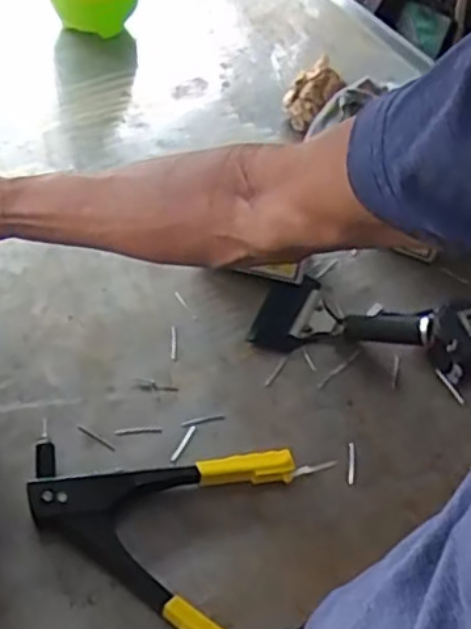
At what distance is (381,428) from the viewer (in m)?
0.756

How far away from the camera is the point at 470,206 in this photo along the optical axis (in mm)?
370

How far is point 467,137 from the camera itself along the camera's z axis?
344mm

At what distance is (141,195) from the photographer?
1.775 ft

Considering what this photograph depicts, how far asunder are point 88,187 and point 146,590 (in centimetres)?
32.7

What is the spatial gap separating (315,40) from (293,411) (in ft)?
2.558

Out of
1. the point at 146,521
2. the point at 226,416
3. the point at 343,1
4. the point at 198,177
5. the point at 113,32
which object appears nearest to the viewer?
the point at 198,177

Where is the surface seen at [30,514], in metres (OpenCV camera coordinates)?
(-0.179, 0.175, 0.646)

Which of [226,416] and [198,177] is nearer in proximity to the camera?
[198,177]

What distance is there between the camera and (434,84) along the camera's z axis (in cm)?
36.5

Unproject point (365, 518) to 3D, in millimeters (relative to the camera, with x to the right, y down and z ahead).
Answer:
(114, 181, 684)

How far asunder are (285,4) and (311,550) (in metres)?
1.009

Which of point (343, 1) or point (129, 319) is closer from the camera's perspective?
point (129, 319)

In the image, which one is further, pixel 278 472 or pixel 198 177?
pixel 278 472

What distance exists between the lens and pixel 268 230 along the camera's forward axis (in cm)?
48.2

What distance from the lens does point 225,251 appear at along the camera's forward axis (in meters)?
0.524

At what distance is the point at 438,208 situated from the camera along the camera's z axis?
14.70 inches

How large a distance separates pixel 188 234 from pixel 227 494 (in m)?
0.267

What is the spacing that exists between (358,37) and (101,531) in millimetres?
1051

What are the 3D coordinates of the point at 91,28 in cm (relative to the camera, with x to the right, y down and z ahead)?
(-22.5, -44.3, 116.7)

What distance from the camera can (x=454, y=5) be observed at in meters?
2.000

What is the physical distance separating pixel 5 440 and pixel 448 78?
507mm

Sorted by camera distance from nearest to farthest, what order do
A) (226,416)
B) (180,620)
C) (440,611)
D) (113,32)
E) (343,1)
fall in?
(440,611)
(180,620)
(226,416)
(113,32)
(343,1)
